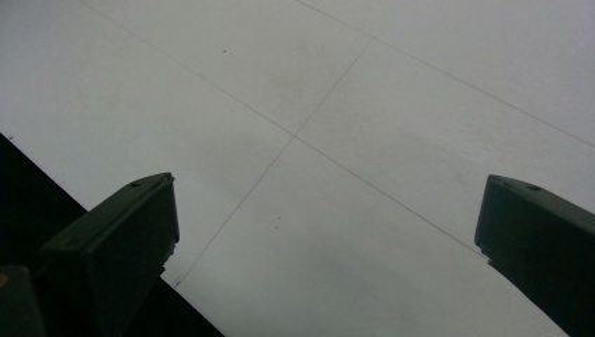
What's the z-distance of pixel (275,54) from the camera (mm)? Roughly 212 mm.
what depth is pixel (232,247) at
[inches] I'd say 6.6 in.
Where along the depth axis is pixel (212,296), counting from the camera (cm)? Roughly 16.1 cm.
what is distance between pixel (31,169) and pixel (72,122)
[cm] It's about 3.7 cm.
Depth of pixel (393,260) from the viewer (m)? 0.162 m from the camera.
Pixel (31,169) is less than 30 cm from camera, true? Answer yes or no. yes
